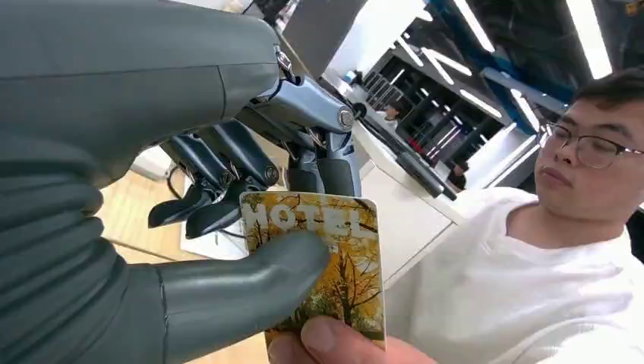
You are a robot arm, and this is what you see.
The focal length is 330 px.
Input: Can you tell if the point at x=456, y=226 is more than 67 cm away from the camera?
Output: No.
